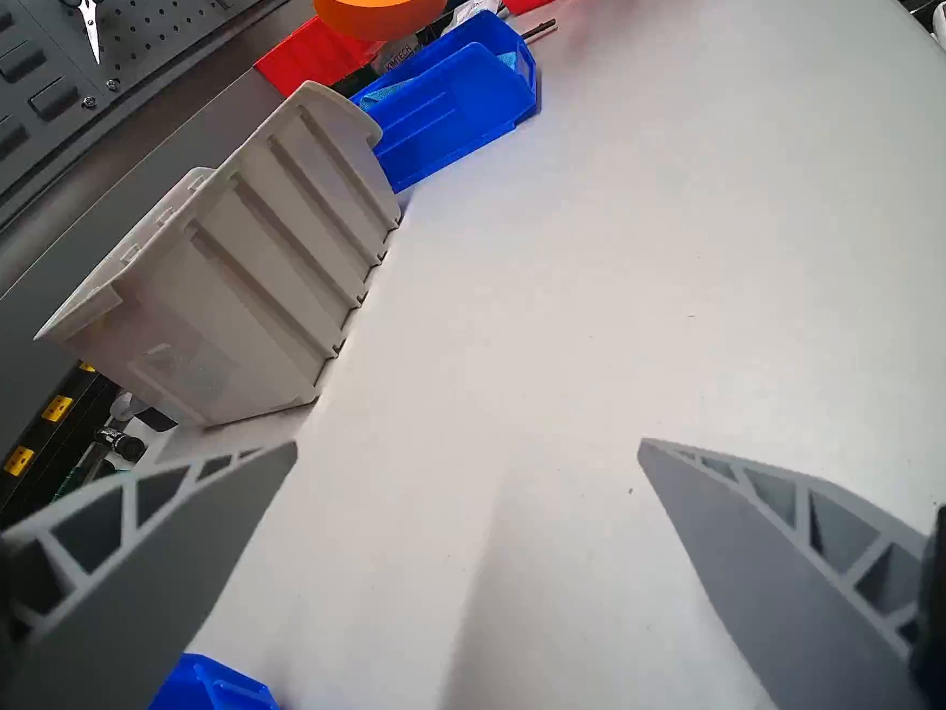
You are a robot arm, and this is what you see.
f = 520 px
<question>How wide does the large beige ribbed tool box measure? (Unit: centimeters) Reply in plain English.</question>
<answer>Just about 23.5 centimetres.</answer>
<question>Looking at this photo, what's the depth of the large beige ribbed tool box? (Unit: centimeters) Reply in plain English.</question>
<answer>The camera is 26.2 centimetres from the large beige ribbed tool box.</answer>
